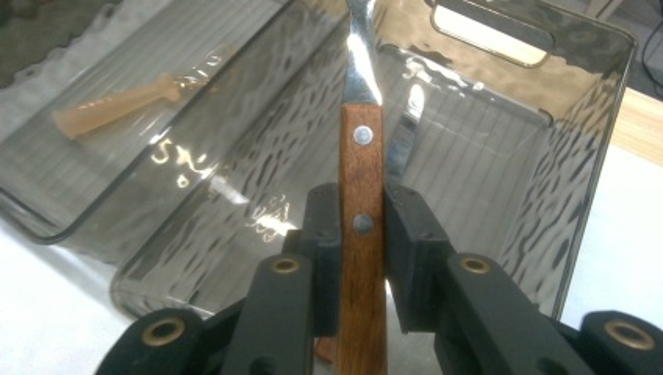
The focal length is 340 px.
Ranking point (x=302, y=199) and point (x=185, y=128) by depth, the farther comes out as point (x=302, y=199).
Ranking point (x=161, y=55) and point (x=271, y=44) by depth, the farther comes out as point (x=161, y=55).
Ranking point (x=279, y=285) and point (x=232, y=119) by depth, the farther comes out as point (x=232, y=119).
Point (x=479, y=203) appears at a camera distance of 9.1 inches.
